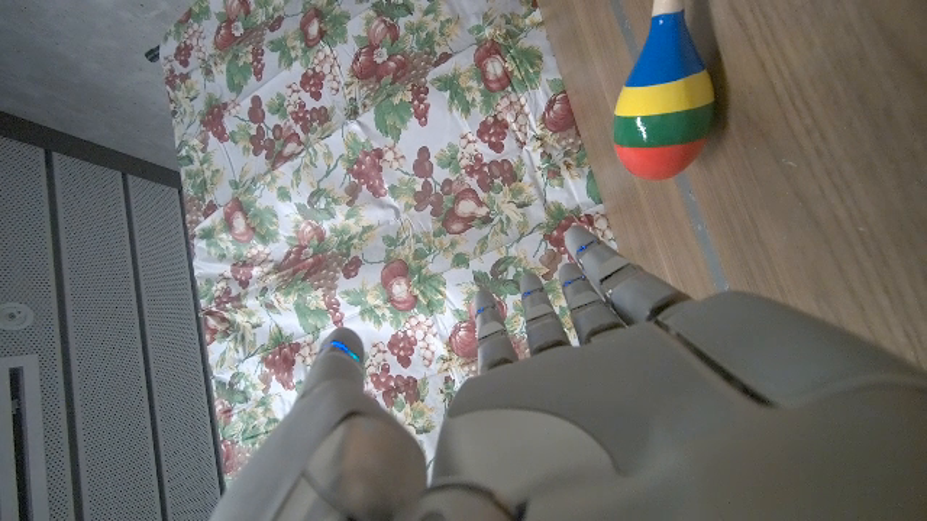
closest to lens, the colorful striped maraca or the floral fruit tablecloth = colorful striped maraca
